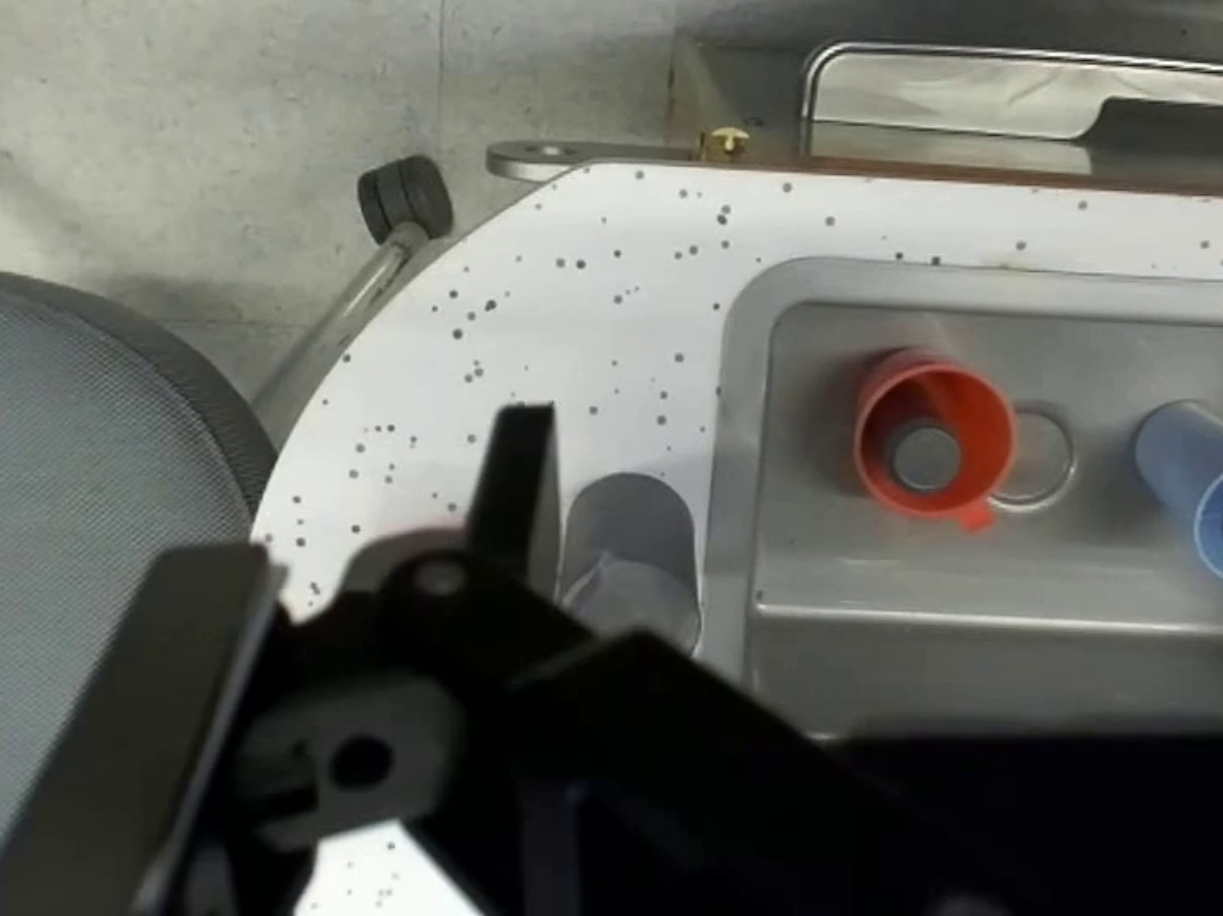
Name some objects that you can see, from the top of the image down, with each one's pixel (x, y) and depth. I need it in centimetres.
- red cup: [903, 387], 45.3 cm
- gray cup: [627, 557], 36.5 cm

